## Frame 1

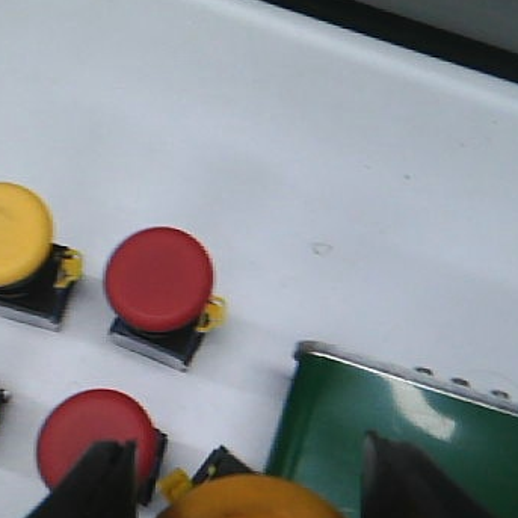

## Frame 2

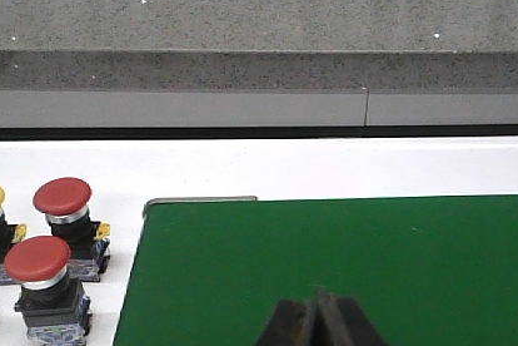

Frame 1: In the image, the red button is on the left.
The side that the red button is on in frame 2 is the left.
